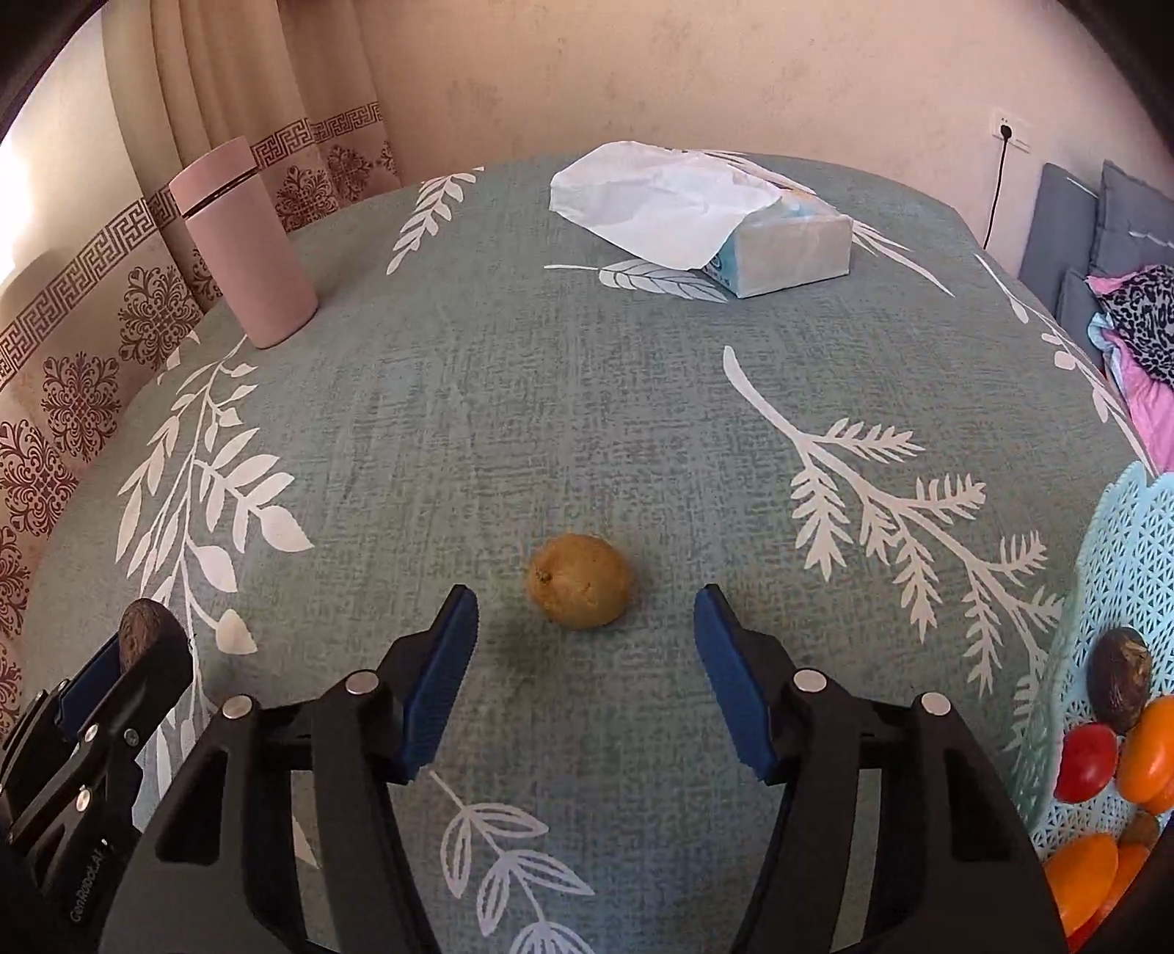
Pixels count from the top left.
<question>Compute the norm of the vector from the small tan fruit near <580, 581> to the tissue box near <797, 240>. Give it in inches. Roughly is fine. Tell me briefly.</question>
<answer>Estimated: 8 in.</answer>
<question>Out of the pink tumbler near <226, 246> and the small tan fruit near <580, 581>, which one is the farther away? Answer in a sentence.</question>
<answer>The pink tumbler is the farther one.</answer>
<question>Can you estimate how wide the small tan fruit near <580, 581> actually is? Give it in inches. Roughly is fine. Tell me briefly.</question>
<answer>About 1 in across.</answer>
